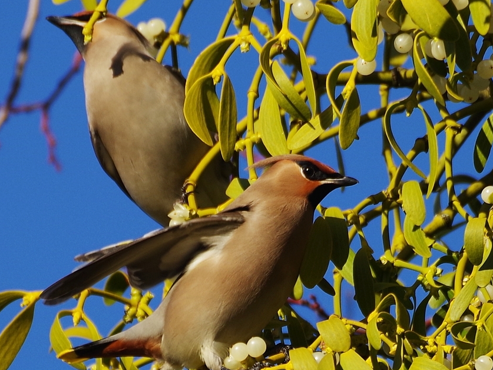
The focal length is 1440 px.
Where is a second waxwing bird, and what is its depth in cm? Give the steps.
Position in the image: (214, 269)
Endpoints: (66, 360), (352, 178)
Size in the image = √((352 − 66)² + (360 − 178)²) = 339 px
Physical size ≈ 16.5 cm
Depth = focal length × physical size / size in the image = 1440 × 16.5 / 339 = 70.1 cm
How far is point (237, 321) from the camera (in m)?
0.694
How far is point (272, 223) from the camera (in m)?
0.697
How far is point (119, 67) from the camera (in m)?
0.835
